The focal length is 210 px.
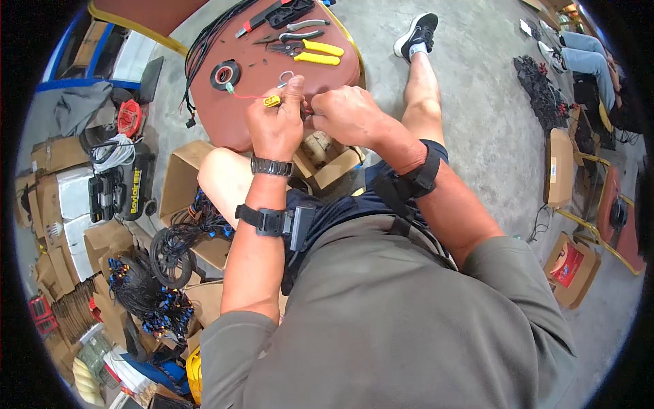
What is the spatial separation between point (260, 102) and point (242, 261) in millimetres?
208

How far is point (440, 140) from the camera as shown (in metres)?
0.47

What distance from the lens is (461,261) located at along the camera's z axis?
0.26 metres

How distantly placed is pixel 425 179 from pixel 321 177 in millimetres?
527

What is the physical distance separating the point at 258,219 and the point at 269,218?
0.02 m

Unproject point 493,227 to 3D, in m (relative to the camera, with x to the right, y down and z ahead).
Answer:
(0.222, 0.027, 0.224)

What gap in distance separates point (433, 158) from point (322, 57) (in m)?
0.28

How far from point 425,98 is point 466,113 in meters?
0.38

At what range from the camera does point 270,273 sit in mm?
277

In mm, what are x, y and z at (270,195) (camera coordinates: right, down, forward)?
(-79, -16, 262)

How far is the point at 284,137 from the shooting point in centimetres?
24.3

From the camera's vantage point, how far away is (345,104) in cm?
24.5

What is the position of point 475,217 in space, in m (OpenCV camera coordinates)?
(0.188, 0.012, 0.229)

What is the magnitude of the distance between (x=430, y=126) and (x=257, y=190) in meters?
0.44

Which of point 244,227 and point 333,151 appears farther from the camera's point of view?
point 333,151

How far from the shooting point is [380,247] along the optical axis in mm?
282

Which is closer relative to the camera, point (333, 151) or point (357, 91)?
point (357, 91)

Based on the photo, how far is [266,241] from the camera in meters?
0.27

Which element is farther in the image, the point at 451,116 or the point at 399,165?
the point at 451,116

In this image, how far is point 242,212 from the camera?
10.79 inches

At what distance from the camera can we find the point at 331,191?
87.6cm
